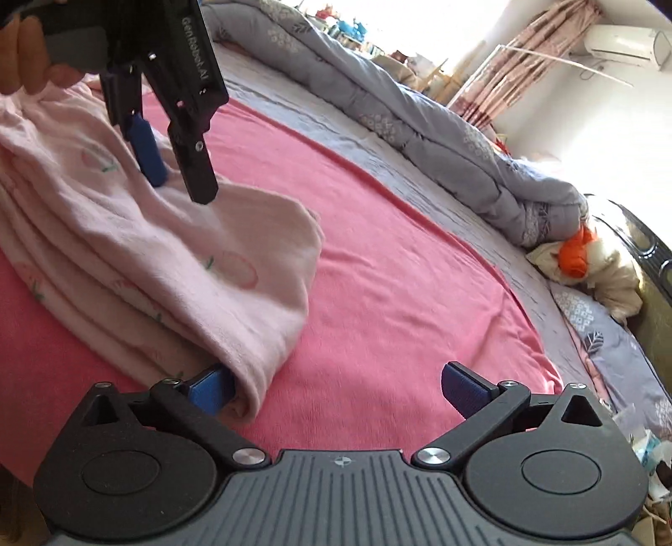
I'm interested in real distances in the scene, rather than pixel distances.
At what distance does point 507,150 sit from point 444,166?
1.504m

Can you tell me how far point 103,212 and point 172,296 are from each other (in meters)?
0.065

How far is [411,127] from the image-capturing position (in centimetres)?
89.2

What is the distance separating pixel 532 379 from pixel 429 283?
214mm

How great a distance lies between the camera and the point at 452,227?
69.2 centimetres

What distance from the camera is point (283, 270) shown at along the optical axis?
0.175 metres

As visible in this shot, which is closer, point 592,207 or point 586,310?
point 586,310

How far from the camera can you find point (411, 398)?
0.717ft

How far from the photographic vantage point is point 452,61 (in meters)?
1.846

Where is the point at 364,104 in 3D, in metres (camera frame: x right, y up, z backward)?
(0.066, 0.570, -0.857)

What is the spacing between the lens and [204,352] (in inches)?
4.73

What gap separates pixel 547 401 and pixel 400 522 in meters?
0.064

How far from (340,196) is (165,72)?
0.327 meters

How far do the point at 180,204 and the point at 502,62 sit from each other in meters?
2.478

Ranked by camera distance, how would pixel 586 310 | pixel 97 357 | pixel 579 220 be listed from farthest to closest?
pixel 579 220, pixel 586 310, pixel 97 357

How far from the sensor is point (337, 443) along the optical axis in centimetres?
16.0

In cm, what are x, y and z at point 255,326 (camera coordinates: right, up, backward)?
(-4.0, -1.7, -14.1)

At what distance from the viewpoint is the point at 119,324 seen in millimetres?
116

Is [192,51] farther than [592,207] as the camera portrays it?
No

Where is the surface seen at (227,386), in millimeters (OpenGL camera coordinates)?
(-44, -37, -111)

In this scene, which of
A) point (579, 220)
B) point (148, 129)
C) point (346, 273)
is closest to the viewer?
point (148, 129)

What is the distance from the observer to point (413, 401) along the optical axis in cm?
21.7

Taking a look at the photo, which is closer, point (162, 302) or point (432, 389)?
point (162, 302)
